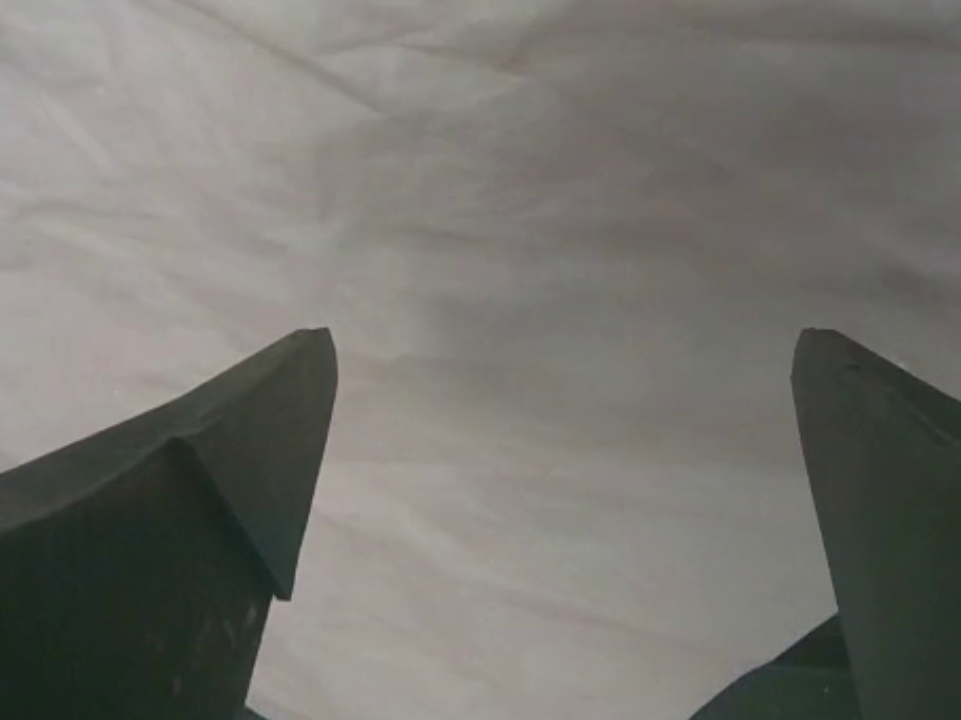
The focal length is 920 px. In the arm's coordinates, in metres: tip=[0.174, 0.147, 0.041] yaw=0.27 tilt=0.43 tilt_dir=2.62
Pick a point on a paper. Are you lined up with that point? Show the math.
Paper: at (571, 47)
Where the gripper would land: (606, 263)
Offset right in the image ≈ -0.006 m
Offset up in the image ≈ 0.042 m
Image right, in the arm's axes = (cos(yaw), sin(yaw)) = (cos(0.27), sin(0.27)) = (0.964, 0.267)
Image up, in the arm's axes = (-sin(yaw), cos(yaw)) = (-0.267, 0.964)
Move = offset right × image right + offset up × image up = -0.006 × (0.964, 0.267) + 0.042 × (-0.267, 0.964) = (-0.017, 0.039) m
Goal = tip + move = (0.174, 0.147) + (-0.017, 0.039) = (0.157, 0.186) m
Distance to move = √((-0.017)² + 0.039²) = 0.043 m
Lined up (within 0.02 m)? 0.043 ≥ 0.02, so no
